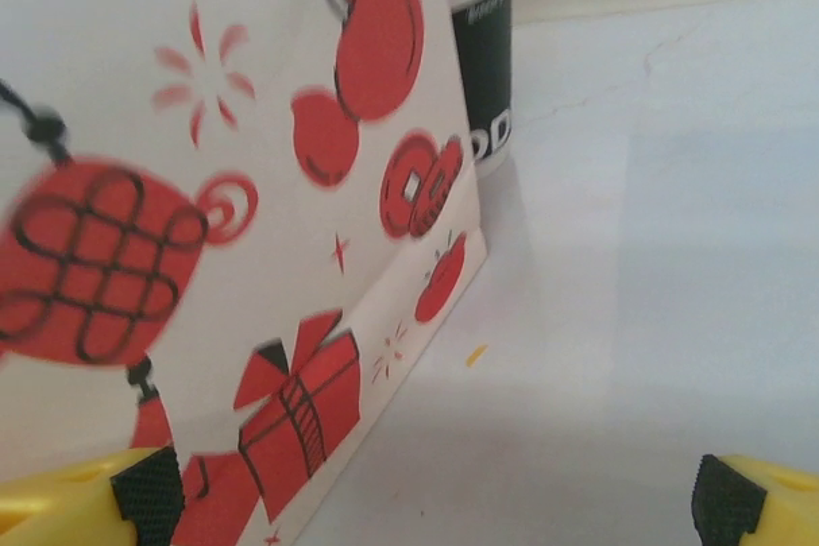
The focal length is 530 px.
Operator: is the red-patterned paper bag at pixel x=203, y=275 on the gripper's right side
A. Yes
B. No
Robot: B
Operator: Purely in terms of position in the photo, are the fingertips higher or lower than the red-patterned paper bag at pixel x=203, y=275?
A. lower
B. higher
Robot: A
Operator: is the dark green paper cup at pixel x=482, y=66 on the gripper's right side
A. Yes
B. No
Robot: A
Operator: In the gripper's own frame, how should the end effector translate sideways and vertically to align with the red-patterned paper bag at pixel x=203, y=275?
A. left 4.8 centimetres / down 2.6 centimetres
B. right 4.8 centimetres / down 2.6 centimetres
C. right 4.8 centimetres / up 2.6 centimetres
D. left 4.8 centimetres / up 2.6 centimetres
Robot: D
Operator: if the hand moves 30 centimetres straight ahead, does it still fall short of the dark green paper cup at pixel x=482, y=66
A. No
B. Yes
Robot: A
